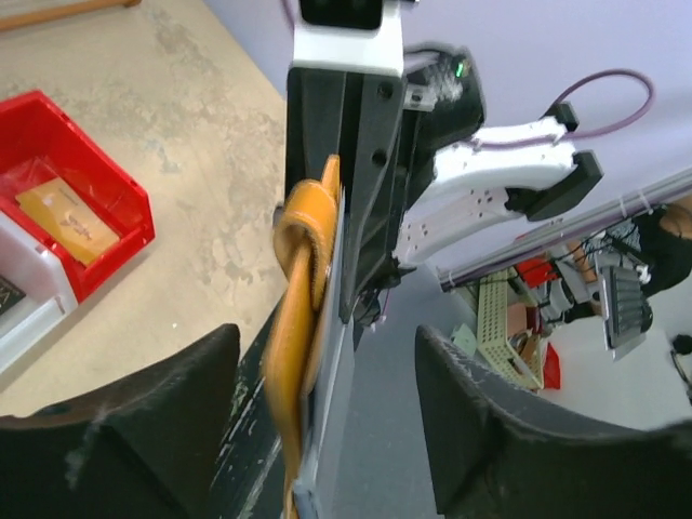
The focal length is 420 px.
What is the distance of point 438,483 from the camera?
10.8 cm

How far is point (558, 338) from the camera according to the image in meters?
3.338

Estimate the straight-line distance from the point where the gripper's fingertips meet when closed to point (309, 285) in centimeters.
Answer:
2.5

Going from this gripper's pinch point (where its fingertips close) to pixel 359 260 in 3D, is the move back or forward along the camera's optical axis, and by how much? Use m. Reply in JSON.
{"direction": "forward", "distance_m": 0.081}

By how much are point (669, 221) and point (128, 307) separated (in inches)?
58.16

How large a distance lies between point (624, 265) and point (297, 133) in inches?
32.57

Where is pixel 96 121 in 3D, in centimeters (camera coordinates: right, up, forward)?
(-32.8, 18.2, 53.6)

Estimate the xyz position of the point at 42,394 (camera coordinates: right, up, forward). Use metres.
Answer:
(-0.291, -0.123, 0.391)

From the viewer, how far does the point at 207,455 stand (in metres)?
0.112

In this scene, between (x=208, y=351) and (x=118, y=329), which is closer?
(x=208, y=351)

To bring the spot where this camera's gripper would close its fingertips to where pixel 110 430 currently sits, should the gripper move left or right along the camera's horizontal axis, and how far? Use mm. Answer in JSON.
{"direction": "left", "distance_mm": 30}

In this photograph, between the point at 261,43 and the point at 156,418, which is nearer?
the point at 156,418

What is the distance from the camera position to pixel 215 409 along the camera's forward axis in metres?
0.118

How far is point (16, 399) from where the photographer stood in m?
0.377

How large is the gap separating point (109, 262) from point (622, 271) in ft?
2.764

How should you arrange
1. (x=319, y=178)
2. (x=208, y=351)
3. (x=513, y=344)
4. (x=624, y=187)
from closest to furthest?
(x=208, y=351) < (x=319, y=178) < (x=624, y=187) < (x=513, y=344)

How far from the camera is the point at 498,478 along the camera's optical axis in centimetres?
6.8

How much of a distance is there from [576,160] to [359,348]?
45.0 cm

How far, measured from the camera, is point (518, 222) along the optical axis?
92.0 centimetres

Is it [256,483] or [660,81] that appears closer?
[256,483]

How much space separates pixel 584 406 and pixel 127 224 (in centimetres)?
312.9

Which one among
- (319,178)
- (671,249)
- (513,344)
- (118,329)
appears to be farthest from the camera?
(671,249)

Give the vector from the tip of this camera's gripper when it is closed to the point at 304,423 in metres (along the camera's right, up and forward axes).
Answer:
(-0.006, -0.022, -0.025)

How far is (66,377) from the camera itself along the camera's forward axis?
410 mm

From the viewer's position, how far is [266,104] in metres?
0.811

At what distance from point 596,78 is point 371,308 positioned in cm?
54.9

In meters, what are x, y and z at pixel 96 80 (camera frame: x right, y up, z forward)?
(-0.341, 0.245, 0.557)
